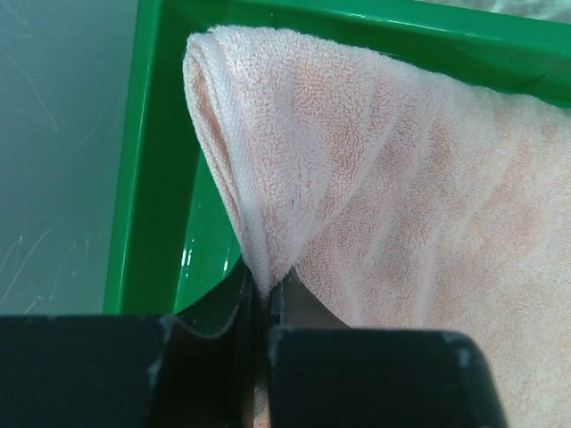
Measured from the camera, the pink towel at (401, 178) is 6.6 inches away.
Out of point (364, 106) and point (213, 310), the one further from the camera is point (364, 106).
Point (357, 259) is at a depth of 6.7 inches.
From the viewpoint of this photo, point (186, 285) is 9.5 inches away.
From the viewpoint of this photo, point (528, 341) is 7.1 inches away.
